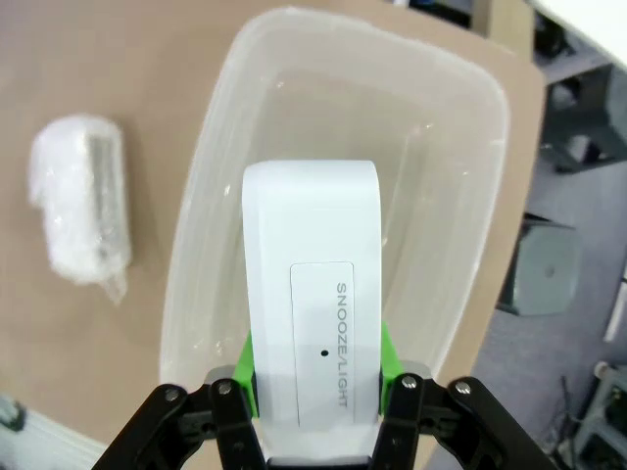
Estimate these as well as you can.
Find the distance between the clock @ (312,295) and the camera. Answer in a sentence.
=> The clock @ (312,295) sits 0.109 m from the camera.
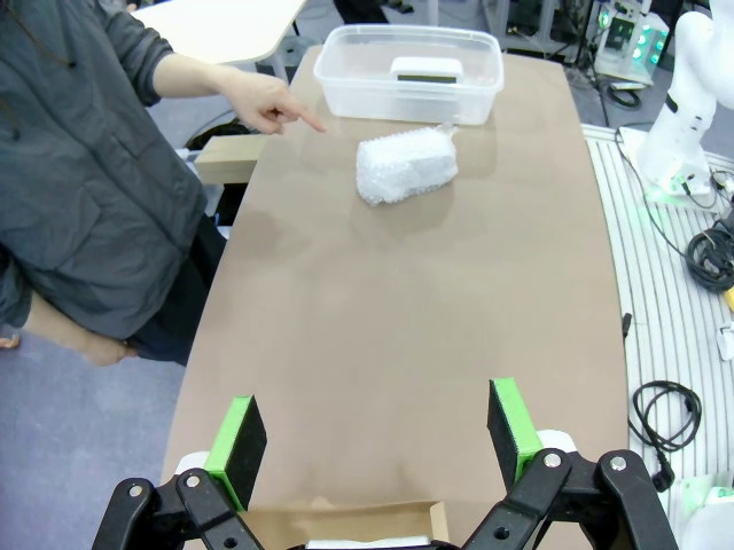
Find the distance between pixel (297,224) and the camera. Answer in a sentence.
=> Pixel (297,224) sits 0.630 m from the camera.
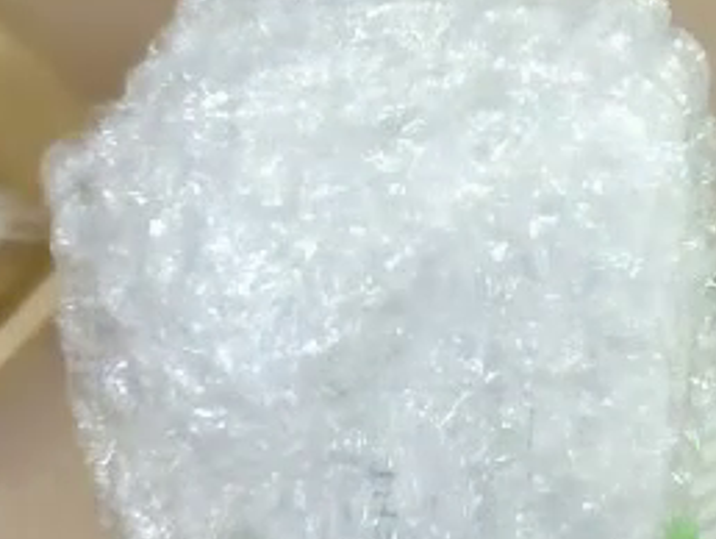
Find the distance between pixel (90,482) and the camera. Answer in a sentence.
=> Pixel (90,482) sits 0.705 m from the camera.
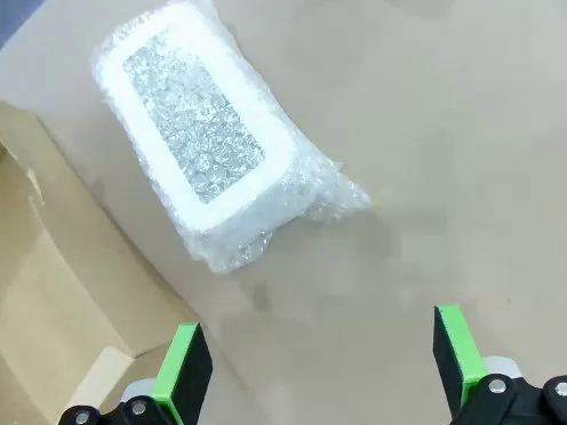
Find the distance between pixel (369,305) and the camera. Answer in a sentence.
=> Pixel (369,305) sits 0.240 m from the camera.
